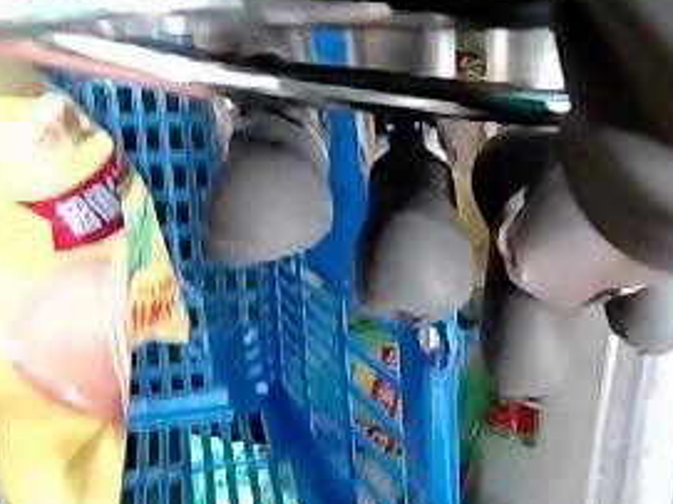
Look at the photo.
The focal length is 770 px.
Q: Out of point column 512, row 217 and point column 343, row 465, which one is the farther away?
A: point column 343, row 465
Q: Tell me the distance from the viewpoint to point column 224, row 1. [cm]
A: around 11.4 centimeters
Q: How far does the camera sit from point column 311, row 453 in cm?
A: around 37.6 centimeters
